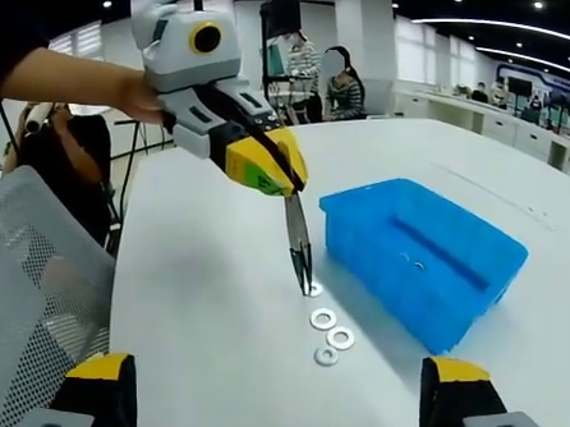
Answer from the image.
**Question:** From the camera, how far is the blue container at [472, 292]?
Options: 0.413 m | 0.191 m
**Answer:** 0.191 m

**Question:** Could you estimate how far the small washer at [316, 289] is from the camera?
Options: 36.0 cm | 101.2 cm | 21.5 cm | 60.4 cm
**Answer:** 21.5 cm

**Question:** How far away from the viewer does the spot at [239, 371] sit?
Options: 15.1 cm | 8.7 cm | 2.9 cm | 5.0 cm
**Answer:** 15.1 cm

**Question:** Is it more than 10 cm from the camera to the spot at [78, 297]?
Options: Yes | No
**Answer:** Yes

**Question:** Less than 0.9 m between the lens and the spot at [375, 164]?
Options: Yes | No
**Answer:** Yes

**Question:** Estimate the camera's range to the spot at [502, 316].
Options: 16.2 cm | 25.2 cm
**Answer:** 16.2 cm

